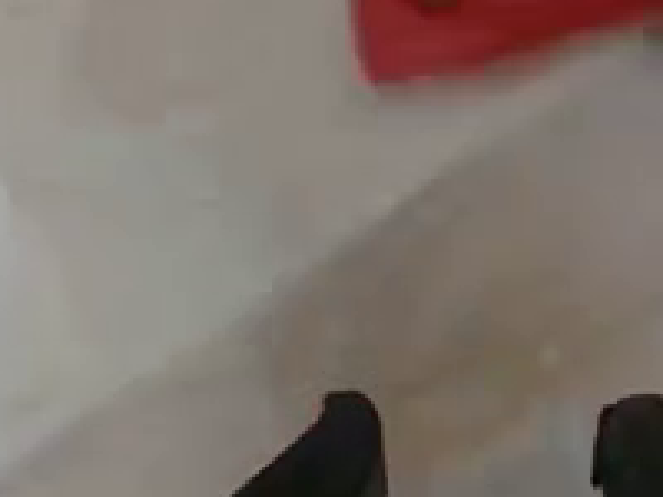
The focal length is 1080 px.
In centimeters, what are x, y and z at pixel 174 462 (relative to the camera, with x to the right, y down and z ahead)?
(-1.8, 2.5, 12.8)

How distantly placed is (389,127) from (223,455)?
0.144 ft

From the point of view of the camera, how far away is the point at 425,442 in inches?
5.00

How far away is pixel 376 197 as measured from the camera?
129 millimetres

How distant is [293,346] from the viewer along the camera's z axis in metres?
0.128

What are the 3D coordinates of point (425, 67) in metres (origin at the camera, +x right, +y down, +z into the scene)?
(0.011, -0.021, 0.126)

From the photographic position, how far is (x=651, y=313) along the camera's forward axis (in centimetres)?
12.6

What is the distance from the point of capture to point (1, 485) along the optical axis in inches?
5.08

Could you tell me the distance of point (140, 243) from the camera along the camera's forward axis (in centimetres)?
13.0

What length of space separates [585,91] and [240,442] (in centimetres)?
5.9

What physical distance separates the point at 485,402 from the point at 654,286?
0.97 inches

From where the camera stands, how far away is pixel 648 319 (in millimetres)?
126

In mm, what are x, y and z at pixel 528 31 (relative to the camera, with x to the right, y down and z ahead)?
(23, -25, 123)

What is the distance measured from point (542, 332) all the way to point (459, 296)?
0.011m

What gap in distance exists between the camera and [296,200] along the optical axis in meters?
0.129

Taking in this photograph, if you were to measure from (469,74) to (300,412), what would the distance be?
0.045 metres

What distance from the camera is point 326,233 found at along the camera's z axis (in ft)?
0.422
